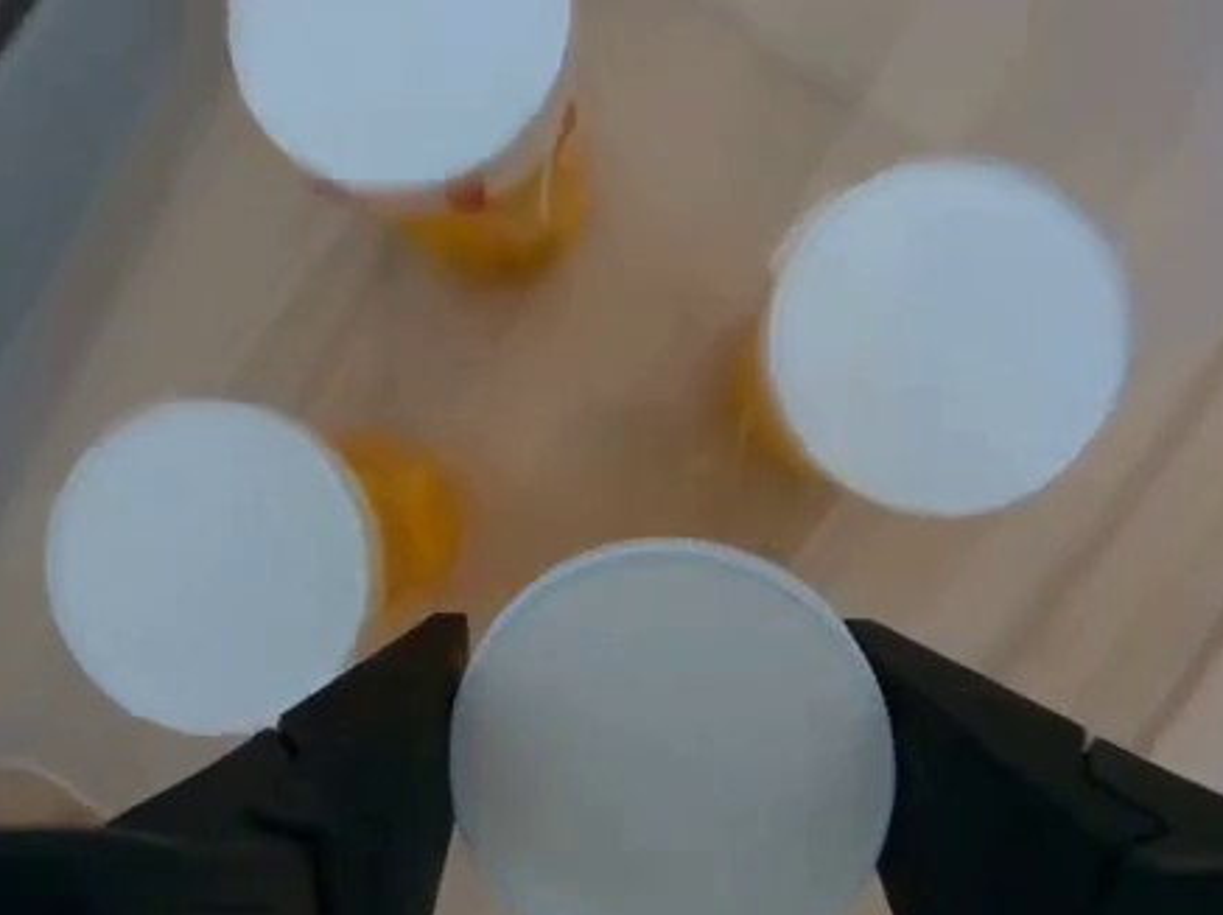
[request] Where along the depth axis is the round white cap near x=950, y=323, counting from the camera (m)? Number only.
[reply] 0.106
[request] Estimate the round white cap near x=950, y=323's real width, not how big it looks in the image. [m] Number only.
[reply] 0.042
